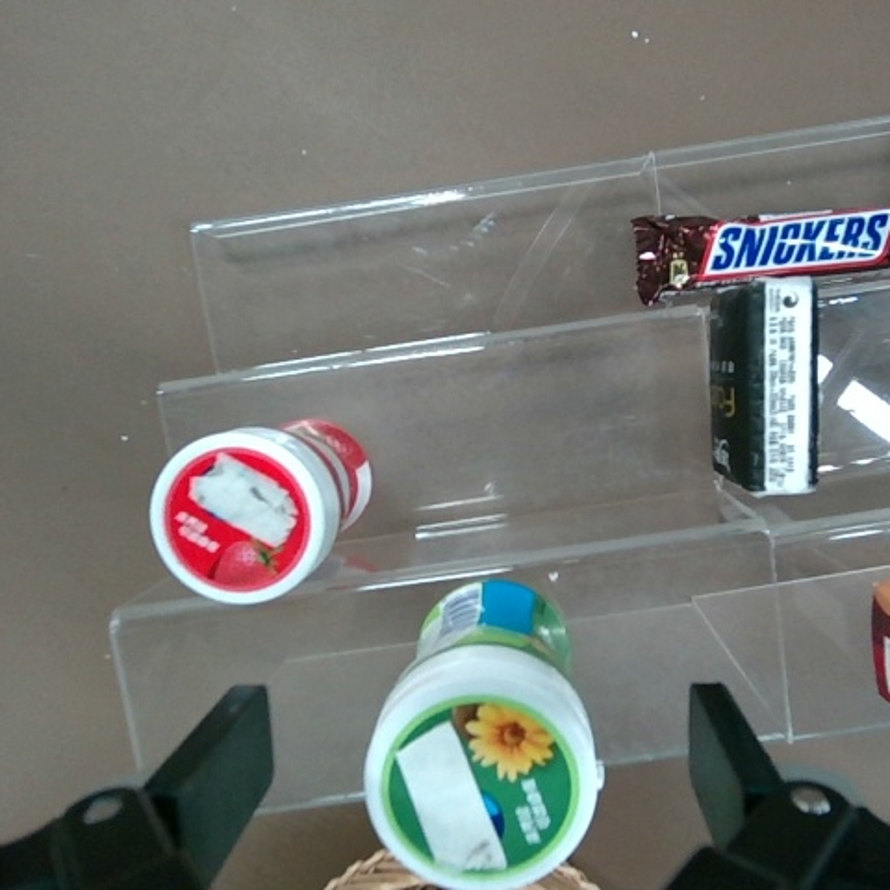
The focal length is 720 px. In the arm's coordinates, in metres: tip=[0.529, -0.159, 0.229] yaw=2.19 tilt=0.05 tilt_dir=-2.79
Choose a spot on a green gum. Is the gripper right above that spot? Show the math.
Green gum: at (483, 761)
Spot straight below the gripper: (485, 669)
Error right in the picture ≈ -0.001 m
Error up in the picture ≈ -0.018 m
Picture right, in the arm's axes = (cos(yaw), sin(yaw)) = (cos(2.19), sin(2.19)) = (-0.580, 0.814)
Picture up, in the arm's axes = (-sin(yaw), cos(yaw)) = (-0.814, -0.580)
Move = error right * picture right + error up * picture up = -0.001 * (-0.580, 0.814) + (-0.018) * (-0.814, -0.580) = (0.015, 0.010) m
Target = tip + move = (0.529, -0.159) + (0.015, 0.010) = (0.544, -0.149) m
Length of the move = sqrt(0.015^2 + 0.010^2) = 0.018 m
Lined up (within 0.02 m)? 0.018 < 0.02, so yes
